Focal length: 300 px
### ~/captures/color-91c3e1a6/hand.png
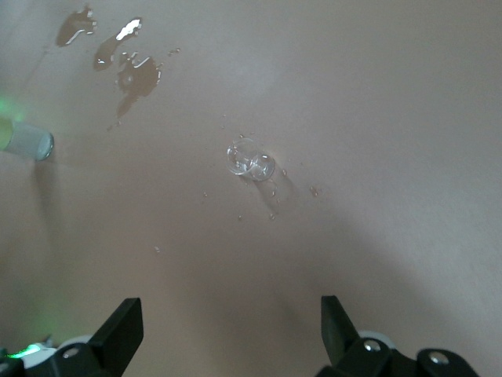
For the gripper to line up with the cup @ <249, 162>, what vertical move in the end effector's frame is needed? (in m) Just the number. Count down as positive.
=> -0.066
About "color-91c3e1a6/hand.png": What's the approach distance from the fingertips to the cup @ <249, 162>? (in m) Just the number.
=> 0.313
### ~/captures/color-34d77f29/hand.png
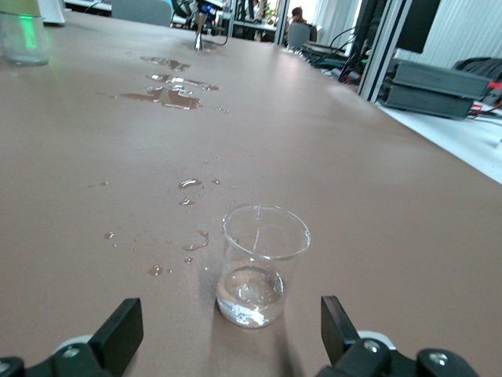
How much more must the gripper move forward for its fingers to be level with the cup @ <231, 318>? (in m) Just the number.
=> 0.022
